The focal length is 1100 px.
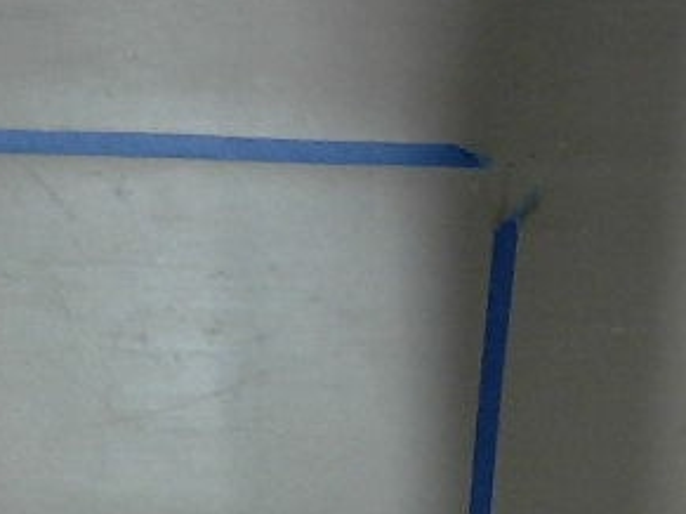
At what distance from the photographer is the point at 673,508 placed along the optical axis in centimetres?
48.1

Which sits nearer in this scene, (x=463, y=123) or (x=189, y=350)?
(x=463, y=123)

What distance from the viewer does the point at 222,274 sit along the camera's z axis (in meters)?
0.45

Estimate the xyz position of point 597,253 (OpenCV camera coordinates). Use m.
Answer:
(0.103, -0.001, 0.445)

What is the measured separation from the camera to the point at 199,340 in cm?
46.3

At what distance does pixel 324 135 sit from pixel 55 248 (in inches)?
4.71

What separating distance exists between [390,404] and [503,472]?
60 mm

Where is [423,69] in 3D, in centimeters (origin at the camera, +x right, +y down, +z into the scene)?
(3.1, -7.2, 42.4)

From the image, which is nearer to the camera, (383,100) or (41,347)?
(383,100)

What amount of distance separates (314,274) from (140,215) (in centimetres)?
7.4

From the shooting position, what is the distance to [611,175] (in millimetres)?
434

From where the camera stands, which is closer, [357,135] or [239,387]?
[357,135]

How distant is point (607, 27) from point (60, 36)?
207 millimetres

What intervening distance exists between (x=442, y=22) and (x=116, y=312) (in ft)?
0.58

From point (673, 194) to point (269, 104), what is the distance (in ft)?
0.54

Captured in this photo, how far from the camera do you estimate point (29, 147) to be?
1.447 feet

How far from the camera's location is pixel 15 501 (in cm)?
49.2

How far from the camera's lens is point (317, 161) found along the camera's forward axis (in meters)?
0.44

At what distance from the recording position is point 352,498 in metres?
0.48

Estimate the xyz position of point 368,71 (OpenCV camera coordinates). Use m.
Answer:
(0.010, -0.071, 0.425)

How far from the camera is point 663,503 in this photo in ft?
1.58
